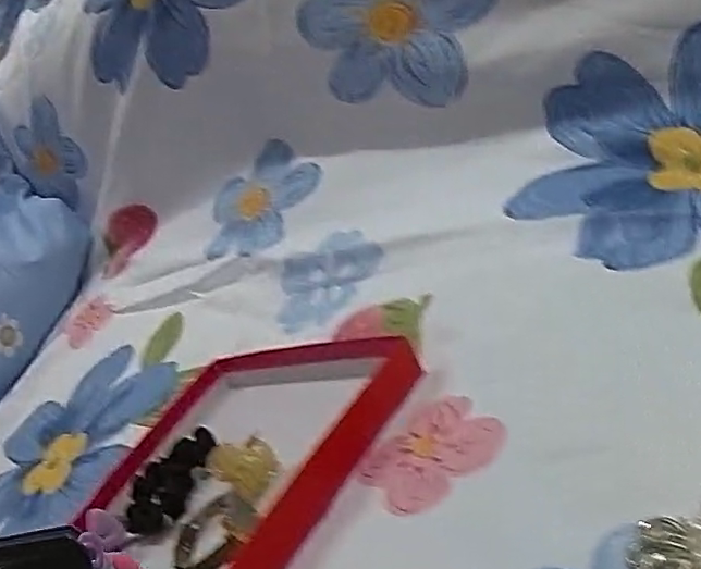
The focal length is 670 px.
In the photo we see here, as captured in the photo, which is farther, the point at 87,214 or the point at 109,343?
the point at 87,214

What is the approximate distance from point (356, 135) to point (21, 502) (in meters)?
0.46

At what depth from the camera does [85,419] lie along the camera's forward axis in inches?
24.01

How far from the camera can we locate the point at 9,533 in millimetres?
518

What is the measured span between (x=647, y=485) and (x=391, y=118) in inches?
17.38

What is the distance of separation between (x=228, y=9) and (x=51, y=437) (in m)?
0.44

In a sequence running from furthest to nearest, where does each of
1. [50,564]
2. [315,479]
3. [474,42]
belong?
1. [474,42]
2. [315,479]
3. [50,564]

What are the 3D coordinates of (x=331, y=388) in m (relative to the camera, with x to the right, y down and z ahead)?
(-0.013, 0.069, 0.450)

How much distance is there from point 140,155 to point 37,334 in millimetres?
257

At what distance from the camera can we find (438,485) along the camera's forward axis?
31.1cm

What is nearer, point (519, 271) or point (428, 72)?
point (519, 271)

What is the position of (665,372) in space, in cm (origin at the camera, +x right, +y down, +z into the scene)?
(15.1, 4.0, 29.5)

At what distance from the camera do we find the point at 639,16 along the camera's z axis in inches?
19.01

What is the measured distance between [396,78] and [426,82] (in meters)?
0.03

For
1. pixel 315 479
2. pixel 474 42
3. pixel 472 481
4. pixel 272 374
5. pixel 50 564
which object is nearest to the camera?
pixel 50 564

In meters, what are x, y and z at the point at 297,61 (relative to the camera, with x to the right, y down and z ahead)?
(-0.062, -0.215, 0.628)

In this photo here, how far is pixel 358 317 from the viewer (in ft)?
1.63

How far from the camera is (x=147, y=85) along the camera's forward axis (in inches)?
28.59

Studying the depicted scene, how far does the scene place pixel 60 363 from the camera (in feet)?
2.43

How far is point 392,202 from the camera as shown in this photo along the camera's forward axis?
591 millimetres

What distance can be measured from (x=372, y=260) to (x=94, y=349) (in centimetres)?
36.3

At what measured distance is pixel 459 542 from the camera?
0.892 ft

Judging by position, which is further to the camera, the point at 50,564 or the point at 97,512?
the point at 97,512
